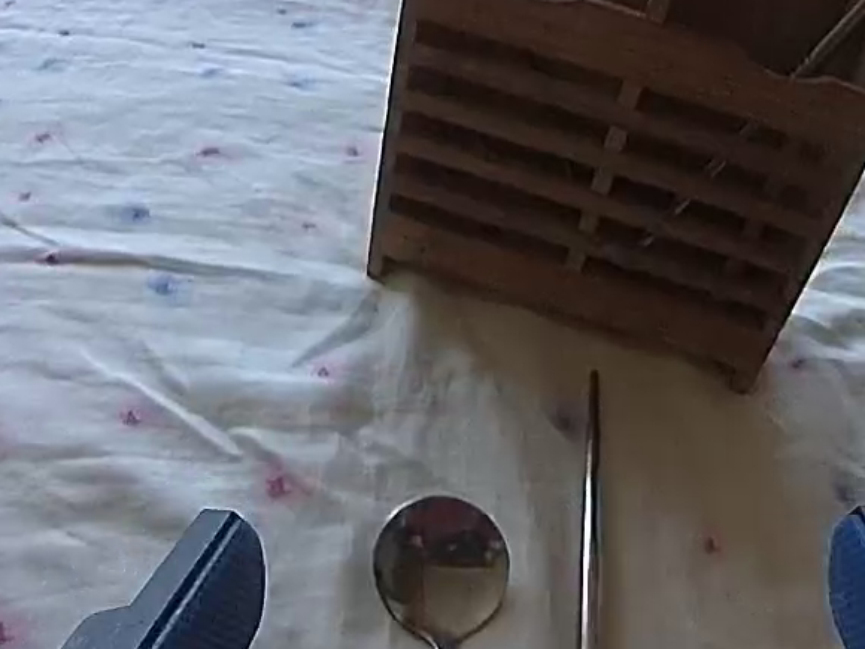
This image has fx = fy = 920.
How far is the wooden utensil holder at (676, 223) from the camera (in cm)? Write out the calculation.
Real size ≈ 14.3 cm
Opposite edges: (392, 73), (842, 208)
Apparent size = √((842 − 392)² + (208 − 73)²) = 470 px
Distance = focal length × real size / apparent size = 920 × 14.3 / 470 = 28.0 cm
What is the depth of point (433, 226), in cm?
30.2
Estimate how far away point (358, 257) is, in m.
0.319
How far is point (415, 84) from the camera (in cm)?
27.3
